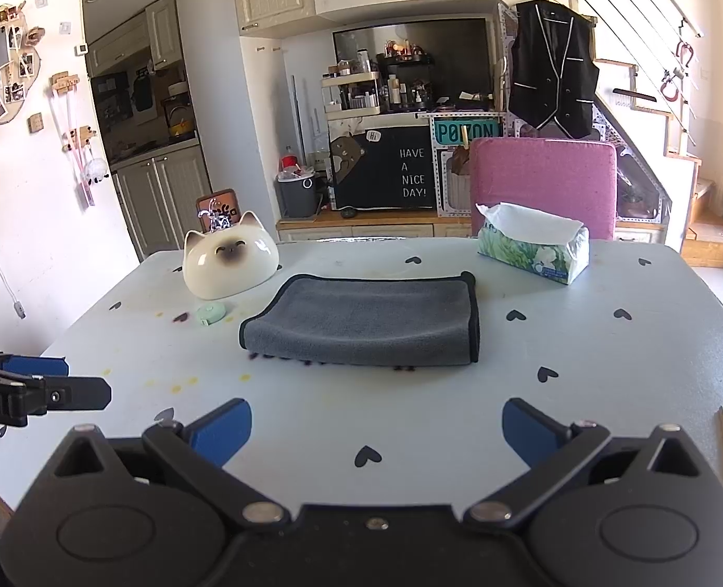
How far is the surface at (x=278, y=59) beyond the surface at (x=486, y=341) as seen from the camera (centimetres)?
172cm.
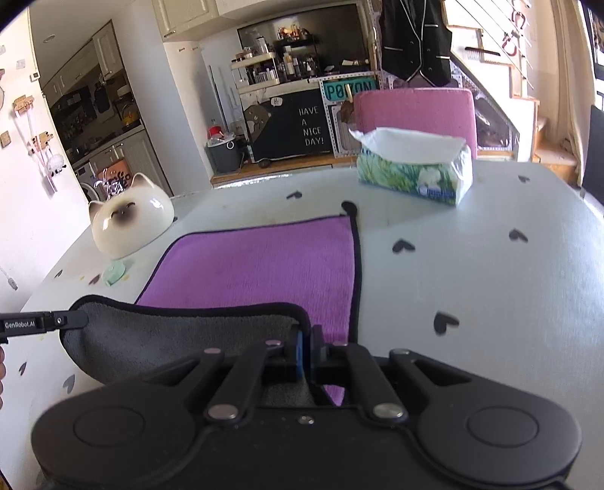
How far is the surface at (x=451, y=163) beyond the surface at (x=476, y=275) as seen from the camera (centimetres)?
6cm.
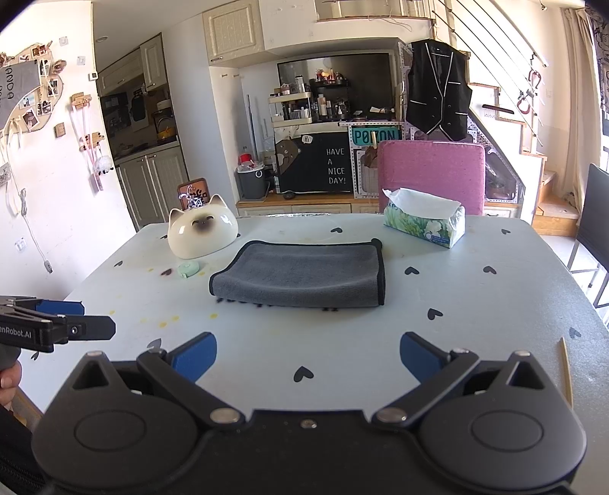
How far is the surface at (x=118, y=315) beyond the surface at (x=264, y=445) as seen from the camera (centimetres)?
42cm.
